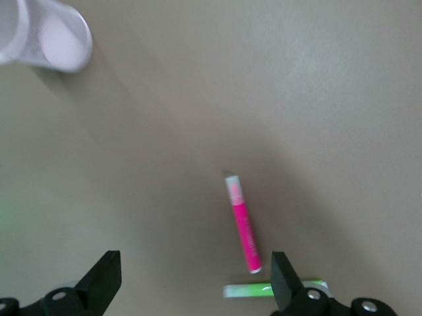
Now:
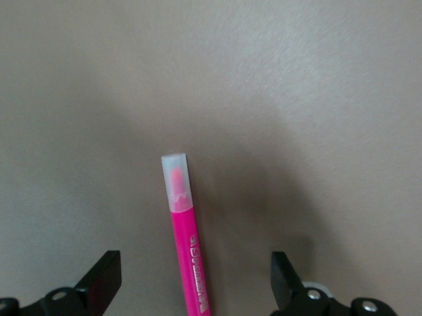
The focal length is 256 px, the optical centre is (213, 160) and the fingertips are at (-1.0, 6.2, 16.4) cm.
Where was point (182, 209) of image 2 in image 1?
[239, 203]
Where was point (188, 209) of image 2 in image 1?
[242, 203]
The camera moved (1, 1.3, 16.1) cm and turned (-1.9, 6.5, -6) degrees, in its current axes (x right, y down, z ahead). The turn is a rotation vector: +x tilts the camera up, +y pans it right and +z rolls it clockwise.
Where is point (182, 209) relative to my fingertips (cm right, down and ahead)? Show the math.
Same point in image 1: (239, 203)
Lens distortion: small
Corrected for the turn = (239, 203) rotated by (1.9, -6.5, 6) degrees = (206, 195)
Parallax in x = 206 - 182 = 24 px
Pixels from centre = 206 - 213 = -7 px
Depth = (focal length * move right - pixels from centre * move ahead) / parallax = (256 * 1 - (-7) * 16.1) / 24 = (256 - (-112.7)) / 24 = 368.7 / 24 = 15.4 cm
Right of the camera = (x - centre x) * depth / focal length = (182 - 213) * 15.4 / 256 = -1.9 cm
Down from the camera = (y - centre y) * depth / focal length = (209 - 160) * 15.4 / 256 = 2.9 cm
Offset = (right, down, depth) - fingertips = (-1.9, 2.9, 15.4) - (-1.0, 6.2, 16.4) = (-0.9, -3.3, -1.0) cm
Between the fingers? no
